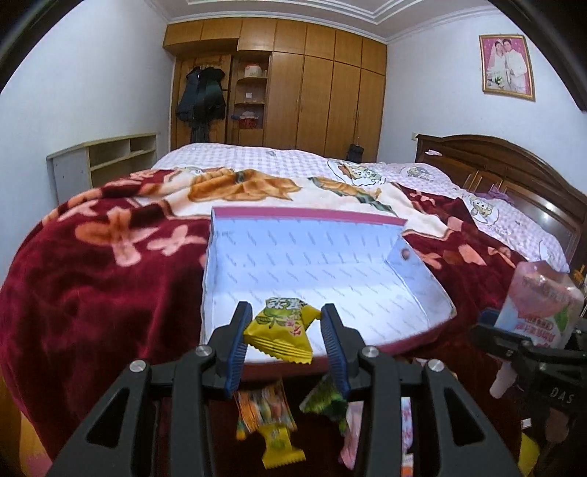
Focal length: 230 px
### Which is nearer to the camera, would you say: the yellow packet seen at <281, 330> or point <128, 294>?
The yellow packet seen at <281, 330>

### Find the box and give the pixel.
<312, 264>

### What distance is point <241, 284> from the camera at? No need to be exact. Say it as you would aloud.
Eleven inches

